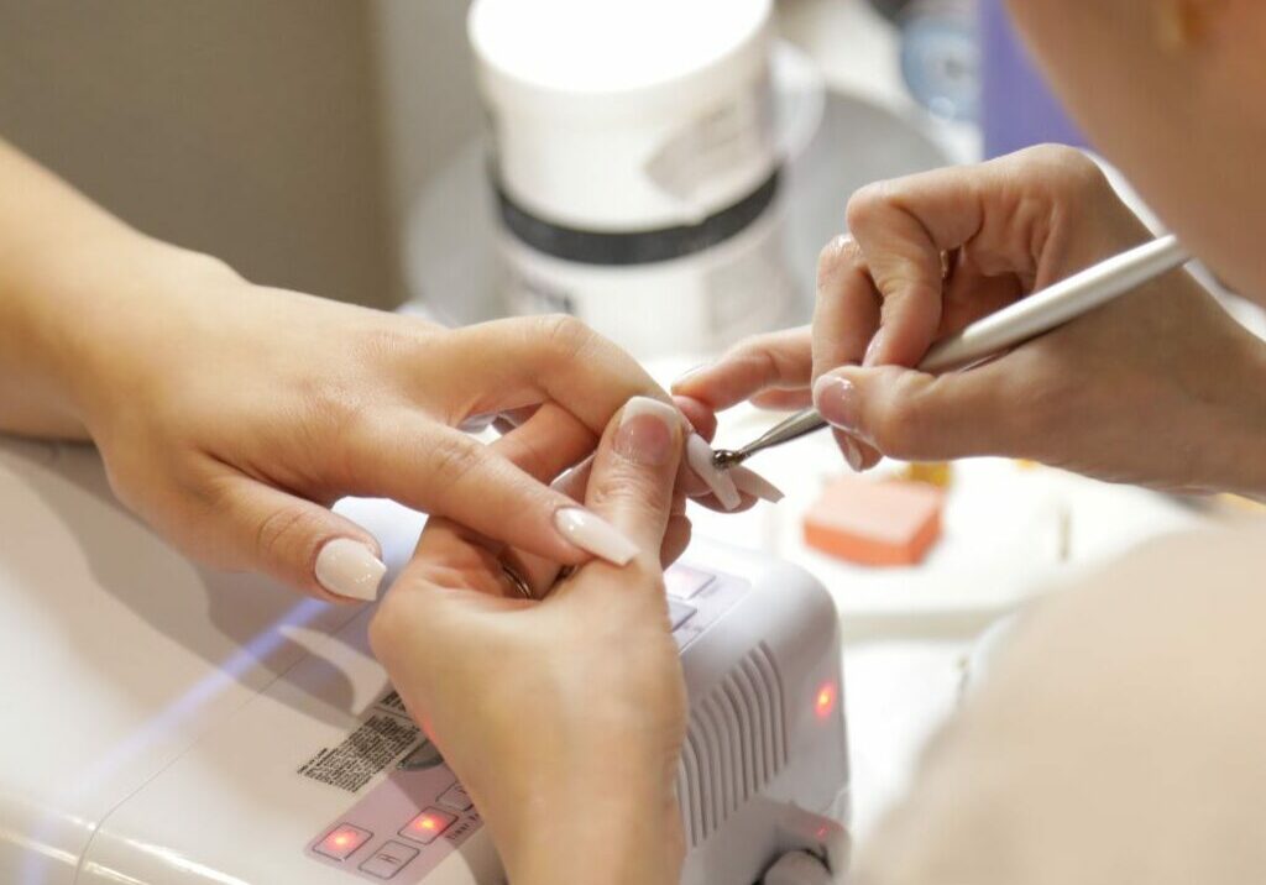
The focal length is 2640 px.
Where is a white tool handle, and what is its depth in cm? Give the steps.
Position in the image: (1056, 303)
Edges: (919, 366), (1180, 245)
Size in the image = √((1180 - 919)² + (366 - 245)²) = 288 px
True size ≈ 6.4 cm
Distance from the camera = focal length × true size / size in the image = 2640 × 6.4 / 288 = 58.7 cm
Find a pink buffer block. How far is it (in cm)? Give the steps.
Position in the image: (875, 520)
Edges: (804, 523), (940, 519)
Size in the image = √((940 - 804)² + (523 - 519)²) = 136 px
True size ≈ 3.9 cm
Distance from the camera = focal length × true size / size in the image = 2640 × 3.9 / 136 = 75.7 cm
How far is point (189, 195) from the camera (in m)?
0.958
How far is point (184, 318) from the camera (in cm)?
64.0
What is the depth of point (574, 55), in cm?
82.7
